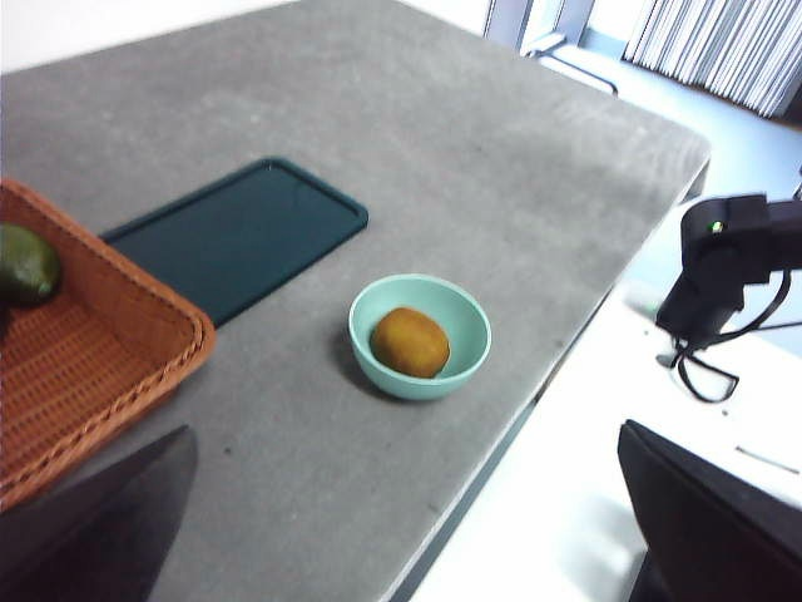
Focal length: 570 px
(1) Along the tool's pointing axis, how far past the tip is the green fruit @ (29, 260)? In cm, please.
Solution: about 32.8 centimeters
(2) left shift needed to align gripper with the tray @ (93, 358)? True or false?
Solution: true
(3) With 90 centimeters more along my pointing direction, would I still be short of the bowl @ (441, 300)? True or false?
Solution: false
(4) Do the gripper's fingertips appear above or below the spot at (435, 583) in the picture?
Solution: above
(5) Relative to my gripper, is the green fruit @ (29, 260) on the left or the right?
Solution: left
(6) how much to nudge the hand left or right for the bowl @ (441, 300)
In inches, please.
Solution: right by 1.1 inches
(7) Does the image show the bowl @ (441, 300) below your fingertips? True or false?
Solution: false
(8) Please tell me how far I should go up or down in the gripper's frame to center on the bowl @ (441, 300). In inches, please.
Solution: down by 4.3 inches
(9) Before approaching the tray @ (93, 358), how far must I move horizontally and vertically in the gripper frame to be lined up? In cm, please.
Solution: left by 25.2 centimeters, down by 12.9 centimeters
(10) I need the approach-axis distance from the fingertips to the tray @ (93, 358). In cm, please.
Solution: about 30.4 centimeters
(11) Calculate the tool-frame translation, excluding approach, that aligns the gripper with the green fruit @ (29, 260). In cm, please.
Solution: left by 30.1 centimeters, down by 5.6 centimeters
